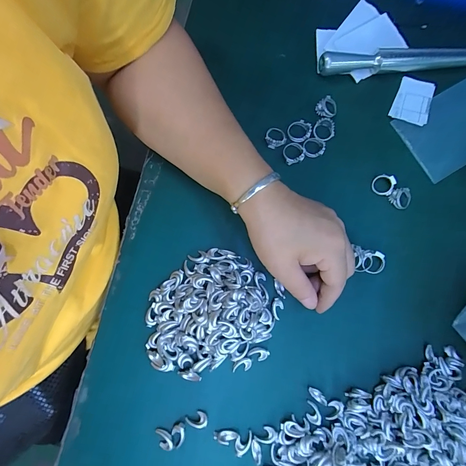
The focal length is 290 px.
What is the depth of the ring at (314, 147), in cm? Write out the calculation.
Edges: (303, 147), (325, 147)
Real size ≈ 2.3 cm
Size in pixels = 325 - 303 = 22 px
Distance = focal length · real size / size in pixels = 290 · 2.3 / 22 = 30.3 cm
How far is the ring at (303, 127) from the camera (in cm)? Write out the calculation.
Edges: (286, 131), (311, 131)
Real size ≈ 2.6 cm
Size in pixels = 311 - 286 = 25 px
Distance = focal length · real size / size in pixels = 290 · 2.6 / 25 = 30.2 cm
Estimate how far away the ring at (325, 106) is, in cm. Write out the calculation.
Edges: (328, 95), (328, 118)
Real size ≈ 2.4 cm
Size in pixels = 118 - 95 = 23 px
Distance = focal length · real size / size in pixels = 290 · 2.4 / 23 = 30.3 cm
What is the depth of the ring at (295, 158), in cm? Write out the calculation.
Edges: (291, 142), (291, 165)
Real size ≈ 2.3 cm
Size in pixels = 165 - 142 = 23 px
Distance = focal length · real size / size in pixels = 290 · 2.3 / 23 = 29.0 cm
